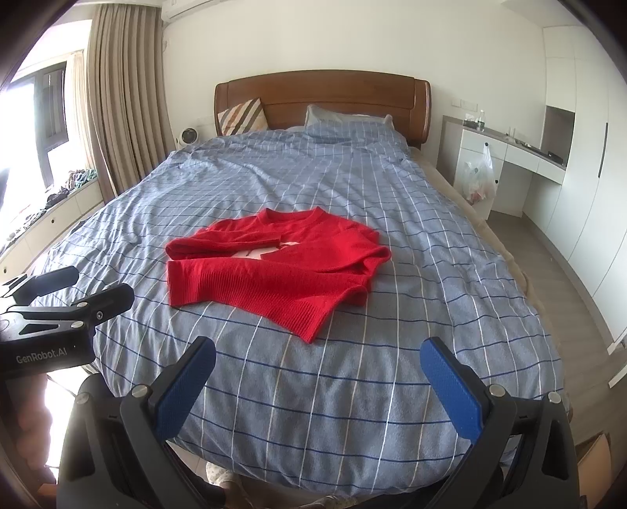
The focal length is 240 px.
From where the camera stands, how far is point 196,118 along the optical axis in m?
1.861

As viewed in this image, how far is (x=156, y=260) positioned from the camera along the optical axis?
0.453 meters

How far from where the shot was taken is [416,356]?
292 mm

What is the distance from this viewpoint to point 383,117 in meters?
1.552

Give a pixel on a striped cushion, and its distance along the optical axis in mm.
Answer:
(242, 116), 1625 mm

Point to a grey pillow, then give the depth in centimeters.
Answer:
(325, 116), 151.6 centimeters

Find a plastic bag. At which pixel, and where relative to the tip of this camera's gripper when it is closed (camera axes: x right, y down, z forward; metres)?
(478, 176), offset (1.159, -0.705, 1.233)

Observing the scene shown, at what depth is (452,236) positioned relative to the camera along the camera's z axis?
1.610 ft

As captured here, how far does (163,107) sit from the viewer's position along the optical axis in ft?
5.719

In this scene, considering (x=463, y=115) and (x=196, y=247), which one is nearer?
(x=196, y=247)

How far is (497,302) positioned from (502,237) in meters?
1.825

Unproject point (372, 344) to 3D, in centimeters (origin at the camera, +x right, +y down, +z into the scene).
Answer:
(7.5, 10.2, 30.9)

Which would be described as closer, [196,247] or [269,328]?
[269,328]

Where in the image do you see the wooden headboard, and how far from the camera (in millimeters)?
(321, 90), 1520 millimeters

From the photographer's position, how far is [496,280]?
1.246 ft

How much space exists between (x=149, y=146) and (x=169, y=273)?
2.378 metres

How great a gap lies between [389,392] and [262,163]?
105.0 cm

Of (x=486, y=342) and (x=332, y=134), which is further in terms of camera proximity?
(x=332, y=134)

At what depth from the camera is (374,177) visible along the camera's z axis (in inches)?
33.36

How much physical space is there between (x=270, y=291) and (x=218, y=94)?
2.170 meters

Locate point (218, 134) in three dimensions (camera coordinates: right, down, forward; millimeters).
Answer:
(-880, -1212, 1792)

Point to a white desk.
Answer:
(520, 156)
